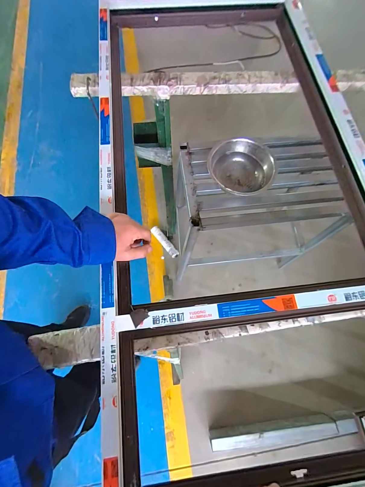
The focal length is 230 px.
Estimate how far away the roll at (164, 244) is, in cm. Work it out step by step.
Edge pixels: (152, 227), (176, 257)
Physical size ≈ 22.5 cm
Apparent size = √((176 - 152)² + (257 - 227)²) = 38 px
Distance = focal length × physical size / apparent size = 230 × 22.5 / 38 = 136.2 cm
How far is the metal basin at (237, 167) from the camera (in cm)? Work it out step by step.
Edge pixels: (207, 167), (275, 167)
Physical size ≈ 20.5 cm
Apparent size = 275 - 207 = 68 px
Distance = focal length × physical size / apparent size = 230 × 20.5 / 68 = 69.3 cm
